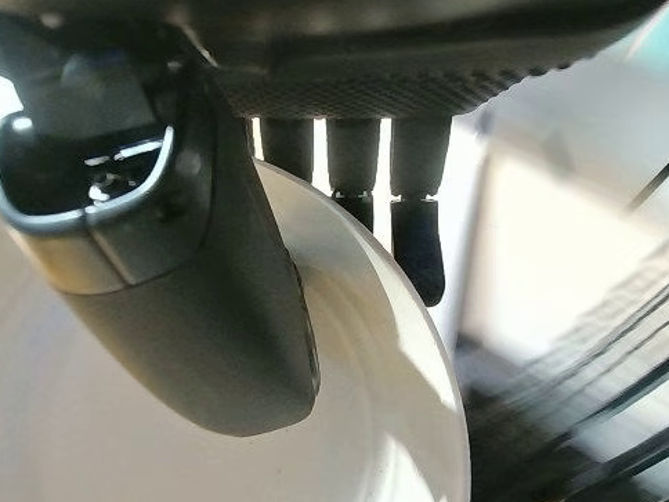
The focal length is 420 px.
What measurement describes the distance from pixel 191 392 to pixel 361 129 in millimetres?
84

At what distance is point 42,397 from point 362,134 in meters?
0.14

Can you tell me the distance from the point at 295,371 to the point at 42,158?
0.06 meters

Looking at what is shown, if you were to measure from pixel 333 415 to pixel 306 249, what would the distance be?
0.06 m

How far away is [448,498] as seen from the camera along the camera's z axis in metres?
0.11

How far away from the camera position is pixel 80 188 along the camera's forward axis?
0.05 meters

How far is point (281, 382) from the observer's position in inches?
3.21

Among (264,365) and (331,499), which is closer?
(264,365)

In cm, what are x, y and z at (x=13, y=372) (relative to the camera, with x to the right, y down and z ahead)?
(-11.0, 4.2, 13.5)

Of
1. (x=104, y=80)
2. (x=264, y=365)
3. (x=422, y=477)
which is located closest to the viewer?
(x=104, y=80)

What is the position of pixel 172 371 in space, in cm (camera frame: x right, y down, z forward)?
(-2.8, 2.0, 6.8)

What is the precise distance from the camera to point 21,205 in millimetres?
50

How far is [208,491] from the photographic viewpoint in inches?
5.22

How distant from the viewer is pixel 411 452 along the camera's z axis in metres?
0.12

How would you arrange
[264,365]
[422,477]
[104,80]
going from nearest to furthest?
[104,80]
[264,365]
[422,477]

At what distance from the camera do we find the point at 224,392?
0.247 feet

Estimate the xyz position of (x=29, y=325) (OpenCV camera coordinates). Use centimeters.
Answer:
(-10.4, 2.5, 13.5)

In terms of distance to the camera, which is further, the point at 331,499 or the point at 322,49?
the point at 331,499

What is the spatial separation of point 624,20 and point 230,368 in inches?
2.88

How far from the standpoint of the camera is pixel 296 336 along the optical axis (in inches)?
3.18

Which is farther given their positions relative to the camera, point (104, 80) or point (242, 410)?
point (242, 410)

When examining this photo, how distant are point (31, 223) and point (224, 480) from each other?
0.12 m

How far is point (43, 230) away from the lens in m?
0.05
